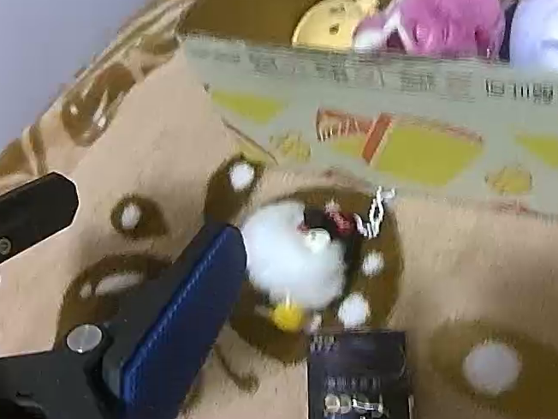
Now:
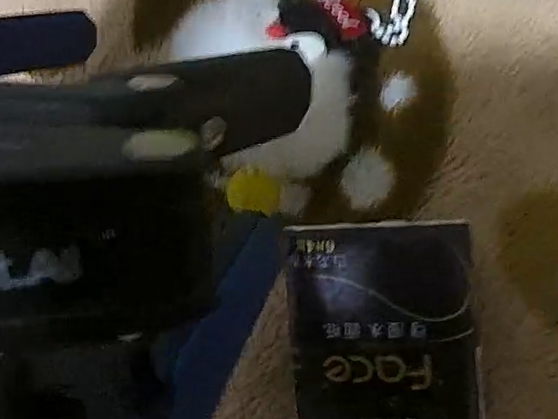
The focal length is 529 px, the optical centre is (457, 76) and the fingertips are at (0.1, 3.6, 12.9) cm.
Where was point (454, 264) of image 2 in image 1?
[397, 352]
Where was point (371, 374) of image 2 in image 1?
[351, 407]
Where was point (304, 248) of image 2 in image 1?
[317, 341]
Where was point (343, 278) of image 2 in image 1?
[337, 356]
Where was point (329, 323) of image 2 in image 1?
[329, 379]
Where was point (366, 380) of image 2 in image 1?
[348, 411]
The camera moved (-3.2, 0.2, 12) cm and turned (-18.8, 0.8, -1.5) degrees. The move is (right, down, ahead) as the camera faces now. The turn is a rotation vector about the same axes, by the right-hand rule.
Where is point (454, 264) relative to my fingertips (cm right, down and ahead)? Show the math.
Match in image 1: (397, 352)
Lens distortion: too large to triangulate
Estimated depth ≈ 12.0 cm
Right of the camera ≈ -0.1 cm
Down from the camera ≈ 4.5 cm
From the fingertips = (right, down, depth) - fingertips = (-0.1, 4.5, 12.0) - (0.1, 3.6, 12.9) = (-0.2, 0.9, -0.9) cm
If I closed now, would that point be between the fingertips? yes
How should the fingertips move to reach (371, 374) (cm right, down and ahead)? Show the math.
Match in image 1: (351, 407)
Lens distortion: too large to triangulate
Estimated depth ≈ 11.0 cm
Right of the camera ≈ -2.0 cm
Down from the camera ≈ 7.0 cm
From the fingertips = (right, down, depth) - fingertips = (-2.0, 7.0, 11.0) - (0.1, 3.6, 12.9) = (-2.1, 3.4, -1.9) cm
If I closed now, would that point be between the fingertips? no
